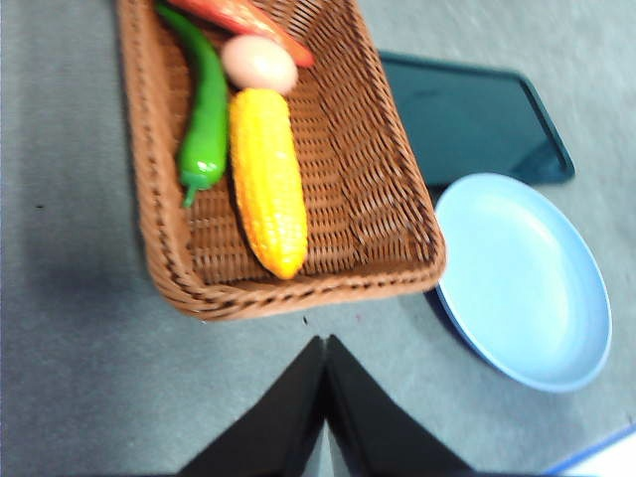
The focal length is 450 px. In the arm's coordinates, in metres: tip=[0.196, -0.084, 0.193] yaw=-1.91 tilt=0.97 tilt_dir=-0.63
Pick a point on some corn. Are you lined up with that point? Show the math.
Corn: pixel (266, 179)
Going straight down, the gripper lands at: (213, 440)
Gap right in the image ~ 0.004 m
Gap up in the image ~ 0.147 m
Image right, in the arm's axes = (cos(yaw), sin(yaw)) = (cos(-1.91), sin(-1.91)) = (-0.333, -0.943)
Image up, in the arm's axes = (-sin(yaw), cos(yaw)) = (0.943, -0.333)
Move = gap right * image right + gap up * image up = 0.004 * (-0.333, -0.943) + 0.147 * (0.943, -0.333) = (0.137, -0.053) m
New position = tip + move = (0.196, -0.084) + (0.137, -0.053) = (0.333, -0.137) m
Length of the move = sqrt(0.137**2 + (-0.053)**2) = 0.147 m
Lined up (within 0.02 m)? 0.147 >= 0.02, so no
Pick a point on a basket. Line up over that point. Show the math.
Basket: pixel (378, 200)
Going straight down, the gripper lands at: (213, 440)
Gap right in the image ~ 0.097 m
Gap up in the image ~ 0.170 m
Image right, in the arm's axes = (cos(yaw), sin(yaw)) = (cos(-1.91), sin(-1.91)) = (-0.333, -0.943)
Image up, in the arm's axes = (-sin(yaw), cos(yaw)) = (0.943, -0.333)
Move = gap right * image right + gap up * image up = 0.097 * (-0.333, -0.943) + 0.170 * (0.943, -0.333) = (0.128, -0.148) m
New position = tip + move = (0.196, -0.084) + (0.128, -0.148) = (0.324, -0.232) m
Length of the move = sqrt(0.128**2 + (-0.148)**2) = 0.196 m
Already lined up (within 0.02 m)? 0.196 >= 0.02, so no
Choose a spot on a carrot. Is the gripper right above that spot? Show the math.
Carrot: pixel (239, 15)
Going straight down, the gripper lands at: (213, 440)
Gap right in the image ~ -0.029 m (measured parallel to the ground, though from here the point appears right of the landing spot)
Gap up in the image ~ 0.289 m
Image right, in the arm's axes = (cos(yaw), sin(yaw)) = (cos(-1.91), sin(-1.91)) = (-0.333, -0.943)
Image up, in the arm's axes = (-sin(yaw), cos(yaw)) = (0.943, -0.333)
Move = gap right * image right + gap up * image up = -0.029 * (-0.333, -0.943) + 0.289 * (0.943, -0.333) = (0.282, -0.069) m
New position = tip + move = (0.196, -0.084) + (0.282, -0.069) = (0.478, -0.153) m
Length of the move = sqrt(0.282**2 + (-0.069)**2) = 0.290 m
Lined up (within 0.02 m)? 0.290 >= 0.02, so no
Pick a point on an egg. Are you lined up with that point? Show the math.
Egg: pixel (260, 64)
Going straight down, the gripper lands at: (213, 440)
Gap right in the image ~ -0.008 m (measured parallel to the ground, though from here the point appears right of the landing spot)
Gap up in the image ~ 0.253 m
Image right, in the arm's axes = (cos(yaw), sin(yaw)) = (cos(-1.91), sin(-1.91)) = (-0.333, -0.943)
Image up, in the arm's axes = (-sin(yaw), cos(yaw)) = (0.943, -0.333)
Move = gap right * image right + gap up * image up = -0.008 * (-0.333, -0.943) + 0.253 * (0.943, -0.333) = (0.241, -0.077) m
New position = tip + move = (0.196, -0.084) + (0.241, -0.077) = (0.437, -0.161) m
Length of the move = sqrt(0.241**2 + (-0.077)**2) = 0.253 m
Lined up (within 0.02 m)? 0.253 >= 0.02, so no
